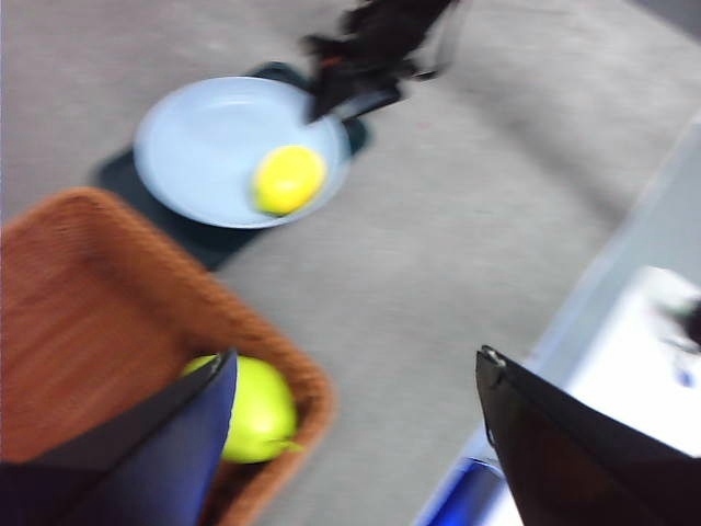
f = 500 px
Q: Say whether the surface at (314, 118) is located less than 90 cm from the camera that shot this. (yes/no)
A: Yes.
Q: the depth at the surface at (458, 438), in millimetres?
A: In this image, the depth of the surface at (458, 438) is roughly 425 mm.
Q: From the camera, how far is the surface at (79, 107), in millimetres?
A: The camera is separated from the surface at (79, 107) by 548 mm.
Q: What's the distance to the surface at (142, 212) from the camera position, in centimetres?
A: The surface at (142, 212) has a depth from the camera of 49.0 cm.
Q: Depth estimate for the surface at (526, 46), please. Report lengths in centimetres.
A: The distance from the camera to the surface at (526, 46) is 70.3 cm.
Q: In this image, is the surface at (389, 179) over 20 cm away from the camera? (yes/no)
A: Yes.
